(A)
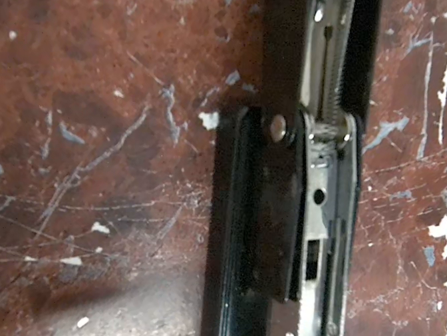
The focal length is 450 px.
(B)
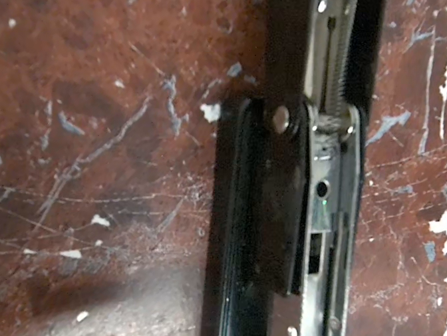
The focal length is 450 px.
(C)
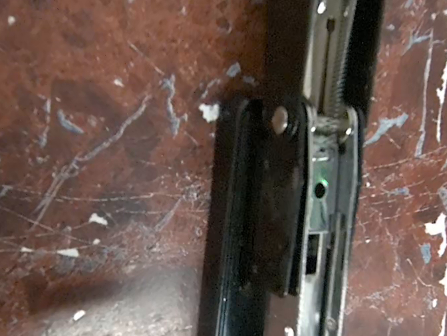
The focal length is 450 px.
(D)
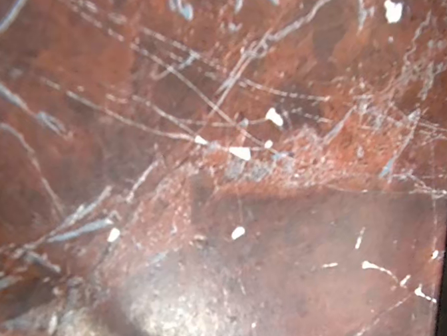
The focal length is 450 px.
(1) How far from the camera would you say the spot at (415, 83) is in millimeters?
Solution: About 132 mm
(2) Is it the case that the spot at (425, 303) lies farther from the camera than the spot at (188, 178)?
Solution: Yes
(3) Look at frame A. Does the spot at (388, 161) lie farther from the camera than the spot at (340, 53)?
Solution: Yes
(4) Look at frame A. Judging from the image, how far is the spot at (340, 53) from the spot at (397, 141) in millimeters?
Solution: About 60 mm
